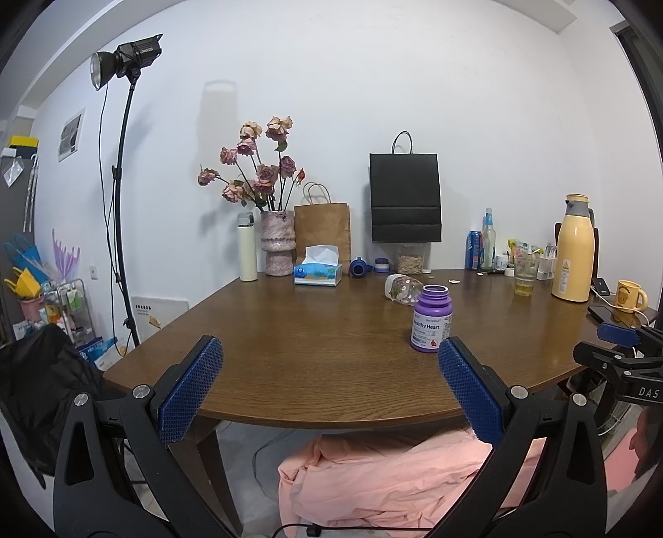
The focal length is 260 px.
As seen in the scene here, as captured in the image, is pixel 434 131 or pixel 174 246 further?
pixel 174 246

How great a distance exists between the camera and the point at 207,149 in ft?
3.387

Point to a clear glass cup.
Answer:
(524, 279)

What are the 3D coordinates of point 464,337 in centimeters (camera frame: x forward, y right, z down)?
(40.6, 24.5, 13.1)

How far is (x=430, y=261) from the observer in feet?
3.399

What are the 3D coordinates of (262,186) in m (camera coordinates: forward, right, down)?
(0.838, -0.232, -0.275)

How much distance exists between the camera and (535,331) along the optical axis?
37.6 centimetres

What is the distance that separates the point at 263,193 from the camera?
0.868m

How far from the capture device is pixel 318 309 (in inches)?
23.00

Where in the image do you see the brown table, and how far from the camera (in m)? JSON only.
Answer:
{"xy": [315, 356], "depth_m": 0.373}

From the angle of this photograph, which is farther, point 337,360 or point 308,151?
point 308,151

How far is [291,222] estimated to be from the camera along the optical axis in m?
0.977

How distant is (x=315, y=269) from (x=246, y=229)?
0.295 metres

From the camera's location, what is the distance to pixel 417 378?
11.89 inches

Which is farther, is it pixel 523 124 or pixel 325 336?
pixel 523 124

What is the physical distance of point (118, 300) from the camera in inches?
48.59

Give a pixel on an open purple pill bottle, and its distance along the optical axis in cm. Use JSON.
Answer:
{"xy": [431, 318], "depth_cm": 35.9}

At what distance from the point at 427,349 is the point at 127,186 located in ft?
5.443

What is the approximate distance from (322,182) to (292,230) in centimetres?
23.7

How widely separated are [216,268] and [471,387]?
47.52 inches
